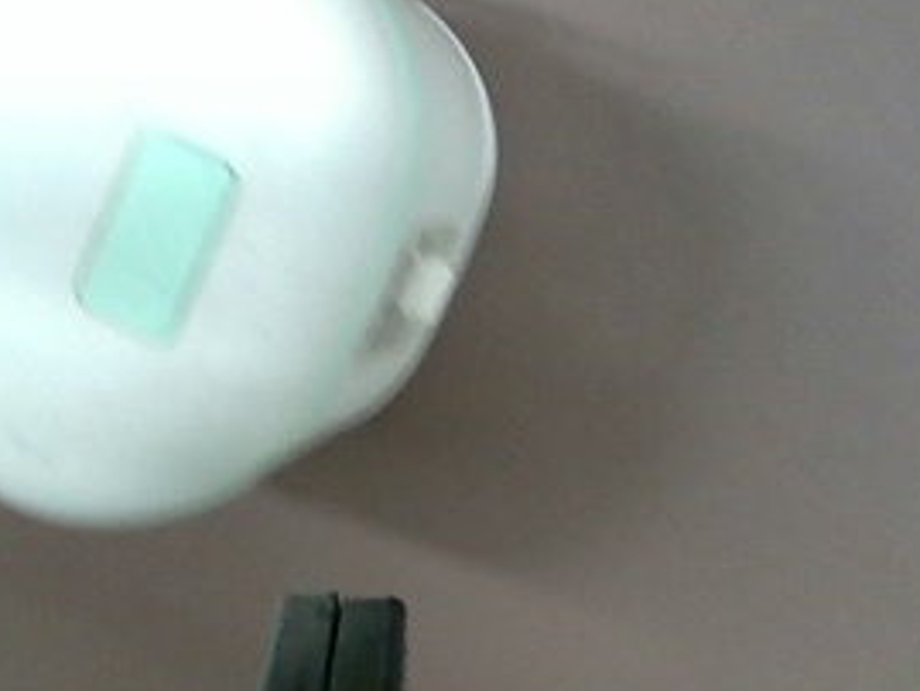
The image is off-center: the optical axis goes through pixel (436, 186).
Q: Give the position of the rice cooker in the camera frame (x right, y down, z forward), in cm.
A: (-8.4, 0.1, 29.9)
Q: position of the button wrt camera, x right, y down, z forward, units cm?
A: (-6.3, 1.1, 29.6)
